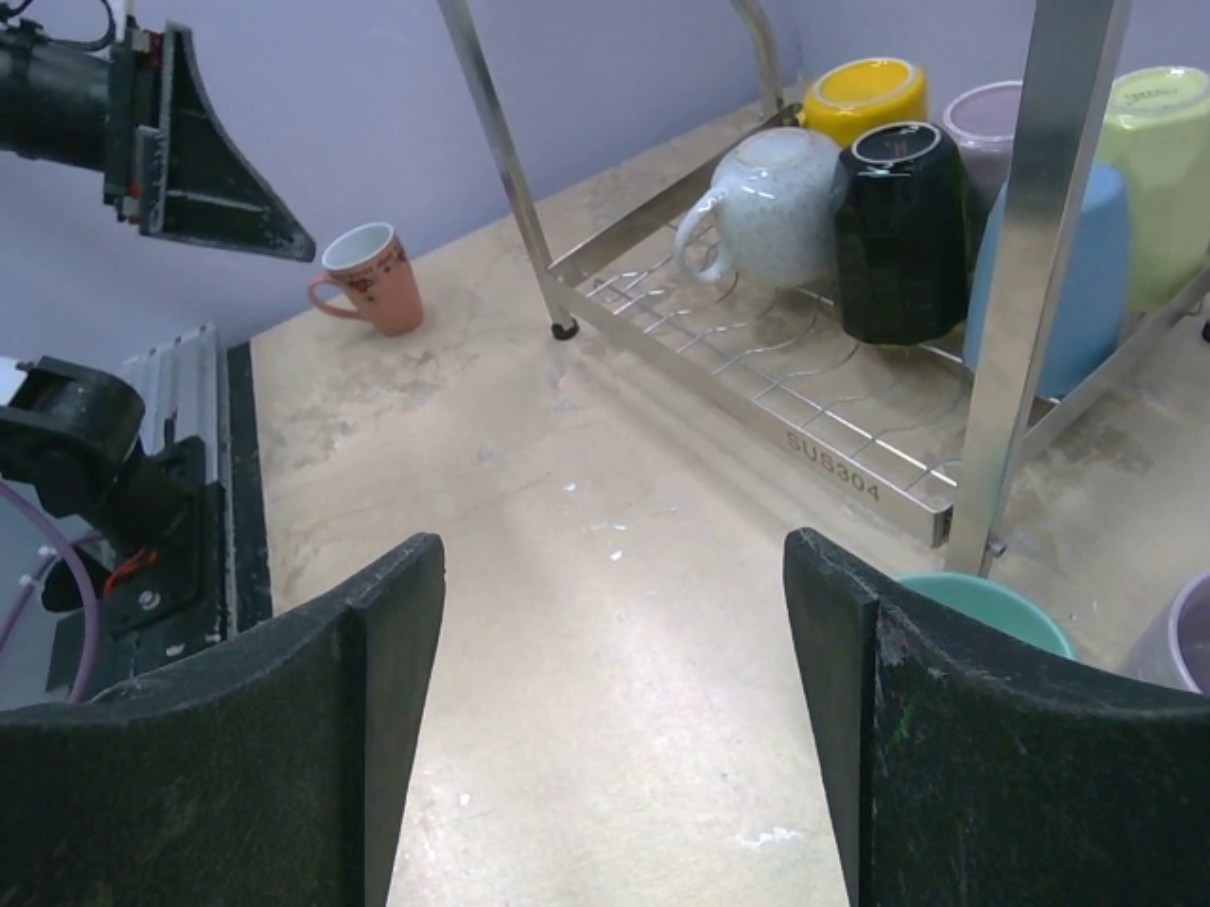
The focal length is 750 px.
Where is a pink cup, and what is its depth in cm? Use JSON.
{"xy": [369, 278], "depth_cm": 64.6}
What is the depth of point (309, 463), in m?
0.618
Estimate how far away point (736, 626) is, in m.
0.419
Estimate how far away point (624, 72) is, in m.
0.796
